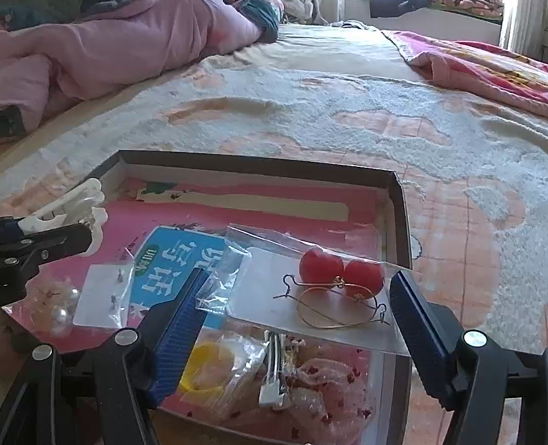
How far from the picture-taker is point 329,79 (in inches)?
23.11

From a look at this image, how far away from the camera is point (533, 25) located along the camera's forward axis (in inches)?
58.20

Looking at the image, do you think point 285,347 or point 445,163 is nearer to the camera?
point 285,347

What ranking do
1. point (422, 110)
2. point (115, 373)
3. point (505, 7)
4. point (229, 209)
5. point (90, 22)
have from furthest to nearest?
point (505, 7) > point (90, 22) > point (422, 110) > point (229, 209) > point (115, 373)

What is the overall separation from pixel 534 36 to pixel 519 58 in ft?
4.29

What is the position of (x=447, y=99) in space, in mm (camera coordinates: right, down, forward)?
(317, -222, 482)

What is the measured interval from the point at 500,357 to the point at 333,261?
0.07m

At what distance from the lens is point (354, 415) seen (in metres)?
0.13

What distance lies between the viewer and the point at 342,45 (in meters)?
0.92

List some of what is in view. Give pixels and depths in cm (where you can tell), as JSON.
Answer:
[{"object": "clear plastic bag", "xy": [303, 294]}, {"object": "box", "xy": [398, 212], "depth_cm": 22.6}, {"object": "clip", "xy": [85, 199], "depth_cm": 18.8}, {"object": "hair pin", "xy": [275, 371], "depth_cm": 13.9}]

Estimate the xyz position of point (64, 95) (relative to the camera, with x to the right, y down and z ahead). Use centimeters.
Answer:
(-50.3, -28.2, 57.4)

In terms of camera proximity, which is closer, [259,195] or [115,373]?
[115,373]

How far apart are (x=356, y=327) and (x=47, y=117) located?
0.77m

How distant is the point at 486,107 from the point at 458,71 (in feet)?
0.44

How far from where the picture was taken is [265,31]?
100.0cm

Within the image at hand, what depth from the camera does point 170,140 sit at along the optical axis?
1.386 feet

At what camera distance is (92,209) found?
0.19 meters

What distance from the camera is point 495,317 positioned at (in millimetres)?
177
